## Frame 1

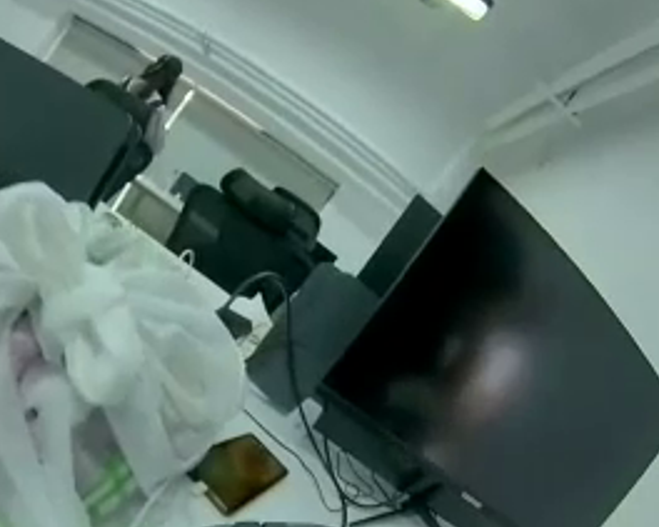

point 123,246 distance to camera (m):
0.2
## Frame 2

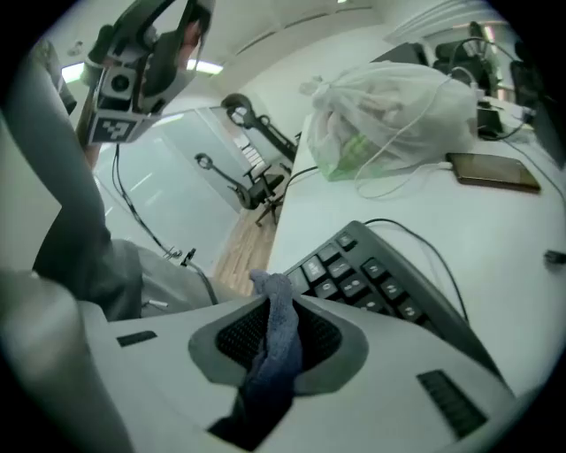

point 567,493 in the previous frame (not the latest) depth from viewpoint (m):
0.5
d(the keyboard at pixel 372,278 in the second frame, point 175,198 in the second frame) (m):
2.3
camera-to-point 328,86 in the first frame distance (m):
2.9
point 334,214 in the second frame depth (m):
0.2
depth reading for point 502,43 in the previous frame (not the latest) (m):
2.5
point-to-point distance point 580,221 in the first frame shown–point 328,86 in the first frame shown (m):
2.0
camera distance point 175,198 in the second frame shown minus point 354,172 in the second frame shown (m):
1.4
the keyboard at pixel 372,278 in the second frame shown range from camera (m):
0.1
